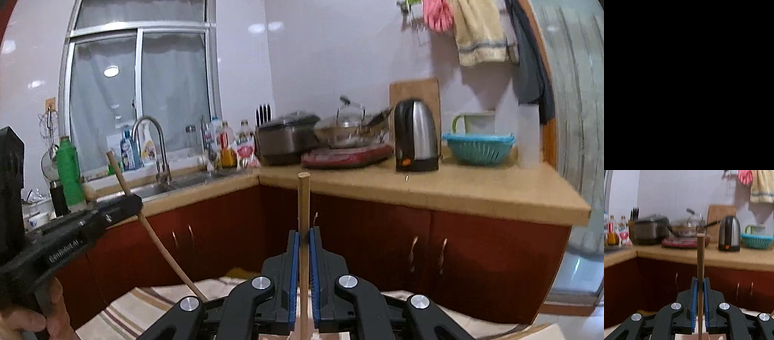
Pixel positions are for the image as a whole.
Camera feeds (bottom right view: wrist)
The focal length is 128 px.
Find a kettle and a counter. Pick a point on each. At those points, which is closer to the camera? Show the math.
Kettle: pixel (729, 234), depth ≈ 75.4 cm
Counter: pixel (742, 259), depth ≈ 64.8 cm
Comparison: 64.8 < 75.4
Answer: counter
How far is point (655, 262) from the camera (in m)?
0.78
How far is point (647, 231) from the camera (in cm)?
91.2
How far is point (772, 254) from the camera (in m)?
0.76
